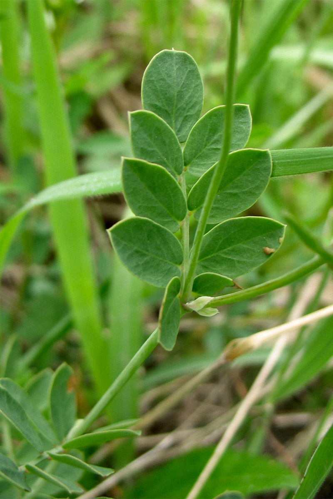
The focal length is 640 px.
The true width of the green leaflet @ (173, 90) is 0.8 centimetres.
The longest side of the green leaflet @ (173, 90) is approximately 1.3 centimetres.
The photo places the green leaflet @ (173, 90) at a depth of 8.5 centimetres.
